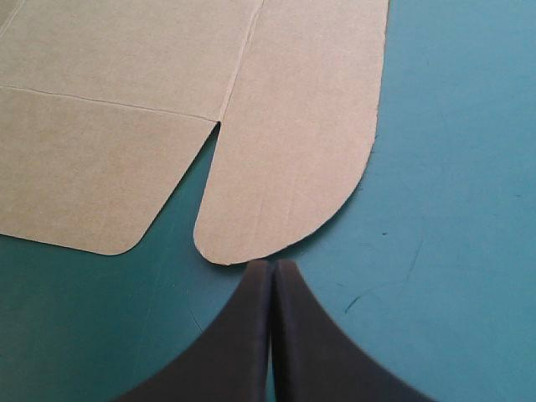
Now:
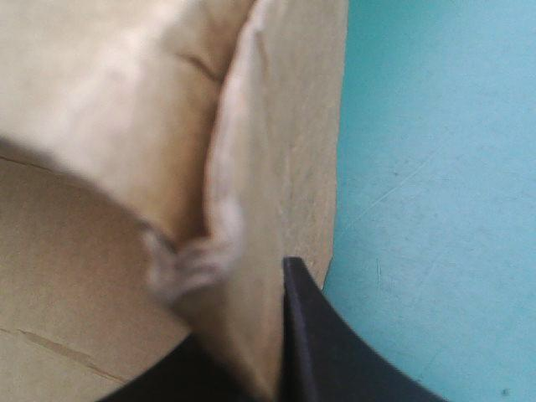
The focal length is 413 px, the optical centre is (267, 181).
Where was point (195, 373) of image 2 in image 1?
on the gripper
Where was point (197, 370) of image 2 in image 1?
on the gripper
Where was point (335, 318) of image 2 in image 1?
on the gripper
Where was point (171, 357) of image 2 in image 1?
on the gripper
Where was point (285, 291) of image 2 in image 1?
on the gripper
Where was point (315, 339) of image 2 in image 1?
on the gripper
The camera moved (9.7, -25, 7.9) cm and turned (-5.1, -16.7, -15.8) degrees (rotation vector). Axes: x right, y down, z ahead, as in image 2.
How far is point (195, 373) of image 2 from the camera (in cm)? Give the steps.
In image 1: it moves with the camera, so can't triangulate
Depth by eye ≈ 6.6 cm
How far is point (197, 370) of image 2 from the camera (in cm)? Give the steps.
In image 1: it moves with the camera, so can't triangulate
Depth by eye ≈ 6.8 cm
